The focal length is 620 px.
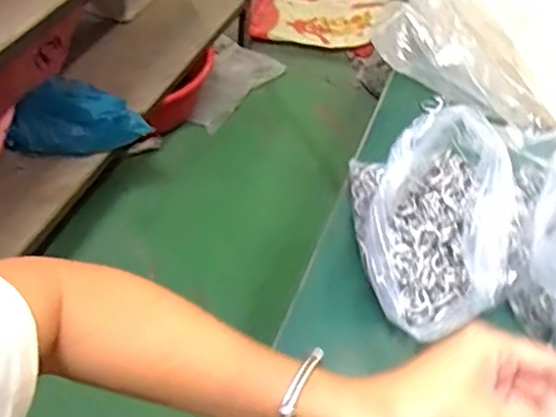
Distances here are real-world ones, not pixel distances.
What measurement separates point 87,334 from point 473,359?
212 mm

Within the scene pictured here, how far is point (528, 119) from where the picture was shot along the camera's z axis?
0.67 m

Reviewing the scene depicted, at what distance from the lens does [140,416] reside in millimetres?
963

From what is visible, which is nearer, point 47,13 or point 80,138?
point 47,13

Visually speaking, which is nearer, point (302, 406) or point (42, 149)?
point (302, 406)

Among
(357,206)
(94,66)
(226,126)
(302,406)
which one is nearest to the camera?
(302,406)

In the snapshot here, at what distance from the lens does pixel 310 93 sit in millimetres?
1746

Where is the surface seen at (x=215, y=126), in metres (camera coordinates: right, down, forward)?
(-0.171, -0.223, 1.684)

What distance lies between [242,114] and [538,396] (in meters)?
1.43

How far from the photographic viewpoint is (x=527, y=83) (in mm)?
688

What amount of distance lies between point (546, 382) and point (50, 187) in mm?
1073

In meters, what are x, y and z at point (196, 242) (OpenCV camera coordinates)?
(-0.194, 0.082, 1.478)

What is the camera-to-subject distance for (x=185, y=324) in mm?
359

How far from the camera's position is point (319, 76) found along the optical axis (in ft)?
5.87

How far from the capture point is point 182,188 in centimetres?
156.5

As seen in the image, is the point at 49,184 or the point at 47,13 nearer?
the point at 47,13

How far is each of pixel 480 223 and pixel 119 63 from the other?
3.892ft

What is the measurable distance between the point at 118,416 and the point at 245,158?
0.82 metres

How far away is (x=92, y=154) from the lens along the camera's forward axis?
1.27 metres

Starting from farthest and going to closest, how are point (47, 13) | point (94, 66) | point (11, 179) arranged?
point (94, 66) > point (11, 179) > point (47, 13)

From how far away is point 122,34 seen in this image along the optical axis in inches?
59.10

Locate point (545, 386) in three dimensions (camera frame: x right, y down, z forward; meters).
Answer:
(0.143, 0.096, 0.342)

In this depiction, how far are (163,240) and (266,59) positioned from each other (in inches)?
26.70
